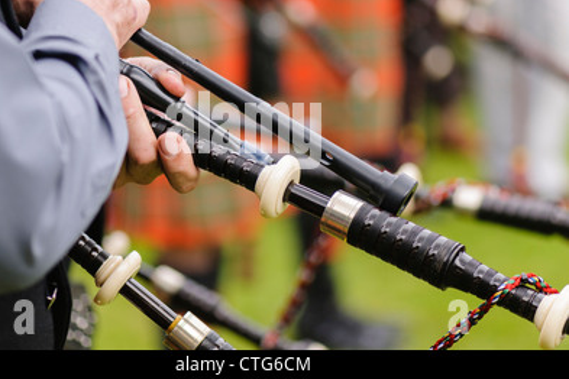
[INFO] max dimension of the white ring on pipe at pixel (275, 185) (cm): 4.9
[INFO] depth of the silver metal ferrule at pixel (339, 214) (cm): 95.8
[INFO] the silver metal ferrule at pixel (339, 214) maximum length (cm): 3.3
